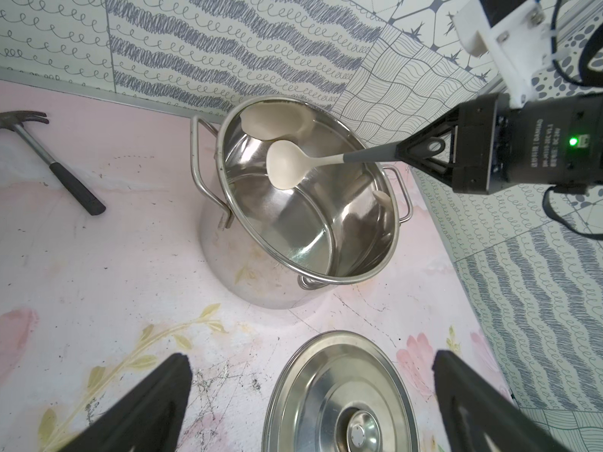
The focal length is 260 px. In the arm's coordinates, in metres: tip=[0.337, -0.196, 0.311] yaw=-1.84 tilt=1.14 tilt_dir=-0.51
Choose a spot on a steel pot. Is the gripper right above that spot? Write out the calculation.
Steel pot: pixel (287, 242)
Spot straight below the gripper: (201, 398)
Offset right in the picture ≈ 0.094 m
Offset up in the picture ≈ 0.223 m
Picture right, in the arm's axes = (cos(yaw), sin(yaw)) = (cos(-1.84), sin(-1.84)) = (-0.266, -0.964)
Picture up, in the arm's axes = (-sin(yaw), cos(yaw)) = (0.964, -0.266)
Move = offset right × picture right + offset up × picture up = 0.094 × (-0.266, -0.964) + 0.223 × (0.964, -0.266) = (0.190, -0.150) m
New position = tip + move = (0.337, -0.196) + (0.190, -0.150) = (0.527, -0.346) m
Length of the move = √(0.190² + (-0.150)²) = 0.242 m
Lined up (within 0.02 m)? 0.242 ≥ 0.02, so no
